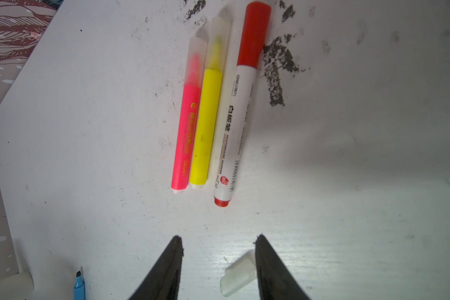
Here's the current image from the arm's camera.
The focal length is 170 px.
Tell me the up/down offset of the white-bodied marker at pixel column 233, row 129 relative to the end effector's line of sight in the wrist image. Report lengths in centimetres. Up 4.2 centimeters.
Tell me the up/down offset of the loose translucent whitish tube cap at pixel column 239, row 273 relative to the end effector's line of sight in the wrist image. Report lengths in centimetres. Down 7.4 centimeters.
Tell me the up/down offset of the red cap at pixel column 253, row 34 relative to the end effector's line of sight in the wrist image. Report lengths in centimetres. Up 10.2 centimeters.
Tell me the up/down offset of the yellow pen at pixel column 205, row 124 relative to the end effector's line of sight in the wrist image. Report lengths in centimetres. Up 4.0 centimeters.
Tell me the up/down offset of the neon pink pen at pixel column 183, row 137 relative to the end effector's line of sight in the wrist image. Report lengths in centimetres. Up 2.6 centimeters.
What's the approach distance from the fingertips to the loose translucent whitish tube cap at pixel column 239, row 273 in centimetres? ~2.6 centimeters.
What is the lateral distance, with direction, from the gripper tips to the white-bodied marker at pixel column 233, row 129 in centimetres? Right 1.1 centimeters.
